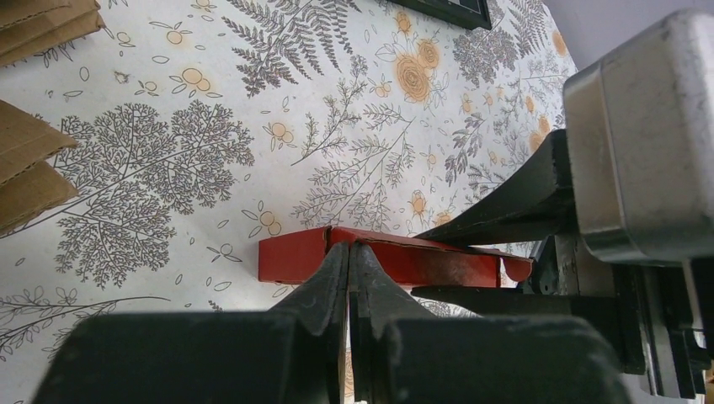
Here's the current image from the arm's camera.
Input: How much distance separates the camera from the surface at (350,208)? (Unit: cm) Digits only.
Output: 26.7
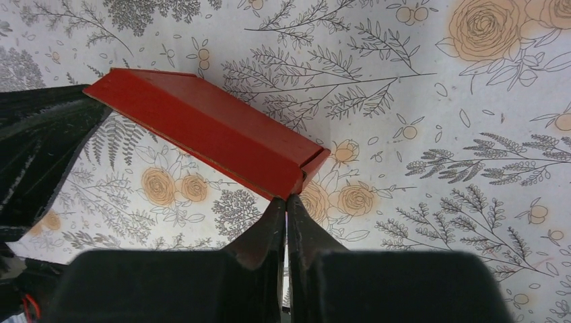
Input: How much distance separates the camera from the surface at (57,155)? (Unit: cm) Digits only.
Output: 15.5
